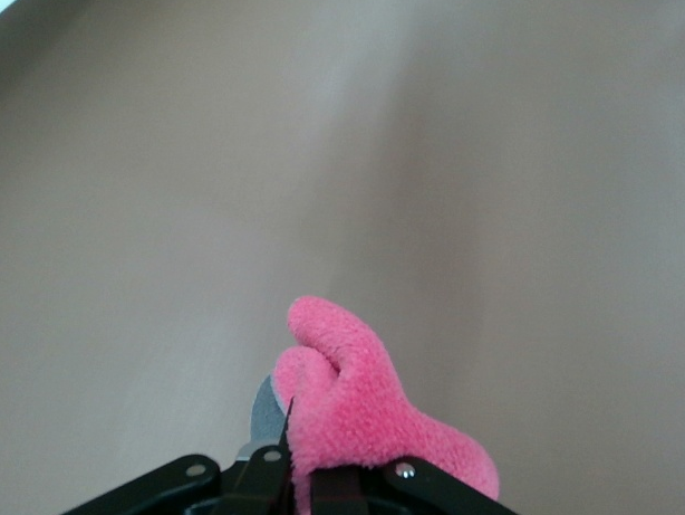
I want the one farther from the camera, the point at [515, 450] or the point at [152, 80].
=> The point at [152, 80] is further.
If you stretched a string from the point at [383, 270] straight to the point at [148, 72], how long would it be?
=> I get 30.8 cm.
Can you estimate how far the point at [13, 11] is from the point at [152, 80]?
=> That's roughly 16.0 cm.
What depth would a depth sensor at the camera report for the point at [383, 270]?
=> Around 38.4 cm.
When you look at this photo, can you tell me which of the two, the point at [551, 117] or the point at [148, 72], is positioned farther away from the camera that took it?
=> The point at [551, 117], I'd say.
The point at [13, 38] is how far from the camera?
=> That's 42.0 cm.
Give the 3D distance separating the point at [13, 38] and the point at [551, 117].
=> I'd say 57.4 cm.
